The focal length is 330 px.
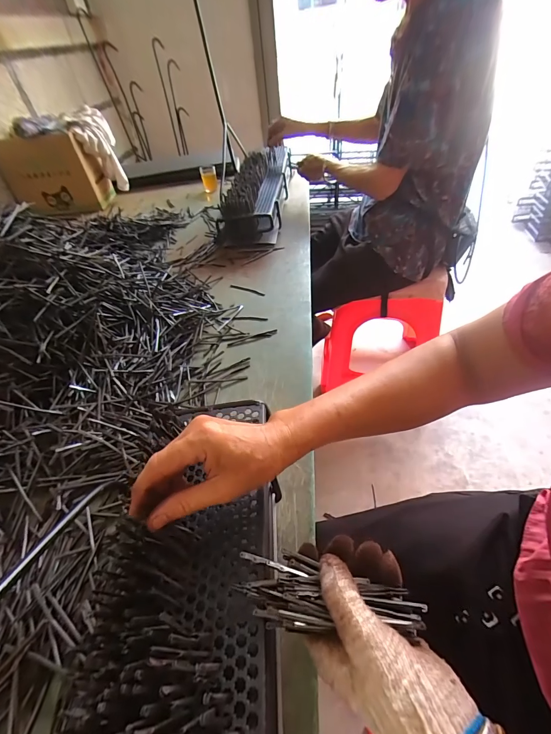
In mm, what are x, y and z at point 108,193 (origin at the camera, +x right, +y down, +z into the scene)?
(-644, -670, 1270)

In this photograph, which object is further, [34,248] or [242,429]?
[34,248]

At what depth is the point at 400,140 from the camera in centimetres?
68.7

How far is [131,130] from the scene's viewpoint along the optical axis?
1.881 m

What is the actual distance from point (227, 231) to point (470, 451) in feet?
3.267

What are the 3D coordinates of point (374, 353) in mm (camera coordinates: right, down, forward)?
(441, -62, 1474)

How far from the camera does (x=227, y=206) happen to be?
835mm

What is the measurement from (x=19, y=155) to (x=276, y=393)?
1275mm

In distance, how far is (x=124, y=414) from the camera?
49.3 centimetres

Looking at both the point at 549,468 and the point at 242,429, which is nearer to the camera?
the point at 242,429

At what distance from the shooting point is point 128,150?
78.75 inches

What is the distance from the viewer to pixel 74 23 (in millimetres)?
1509

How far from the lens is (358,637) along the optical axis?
8.37 inches

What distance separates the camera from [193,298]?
0.710 m

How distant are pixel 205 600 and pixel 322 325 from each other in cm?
97.2

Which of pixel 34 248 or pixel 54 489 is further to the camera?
pixel 34 248

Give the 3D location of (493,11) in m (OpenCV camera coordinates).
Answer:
(0.464, -0.757, 0.702)

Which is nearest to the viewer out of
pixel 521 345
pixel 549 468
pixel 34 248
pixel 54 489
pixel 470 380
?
pixel 521 345

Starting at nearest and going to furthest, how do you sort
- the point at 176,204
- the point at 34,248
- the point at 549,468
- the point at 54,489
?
the point at 54,489 → the point at 34,248 → the point at 549,468 → the point at 176,204

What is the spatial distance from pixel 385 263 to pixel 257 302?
0.379 meters

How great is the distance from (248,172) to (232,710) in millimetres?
1104

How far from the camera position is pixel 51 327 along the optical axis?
0.541m

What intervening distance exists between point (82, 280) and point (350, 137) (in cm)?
105.3
